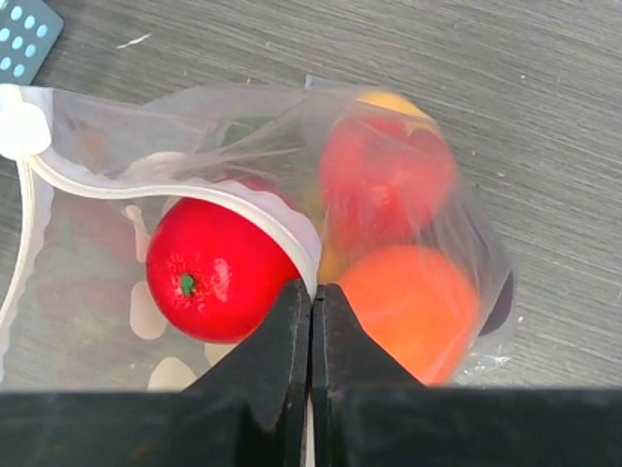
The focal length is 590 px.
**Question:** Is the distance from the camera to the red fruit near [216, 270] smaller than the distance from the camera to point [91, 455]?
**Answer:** No.

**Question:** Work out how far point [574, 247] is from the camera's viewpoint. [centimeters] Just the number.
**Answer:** 36.5

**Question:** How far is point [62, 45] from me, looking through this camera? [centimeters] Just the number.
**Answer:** 39.9

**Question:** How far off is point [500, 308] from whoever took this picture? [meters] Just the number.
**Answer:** 0.368

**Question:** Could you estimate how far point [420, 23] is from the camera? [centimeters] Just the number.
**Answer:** 37.7

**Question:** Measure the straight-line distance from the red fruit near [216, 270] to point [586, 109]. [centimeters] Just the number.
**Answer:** 25.7

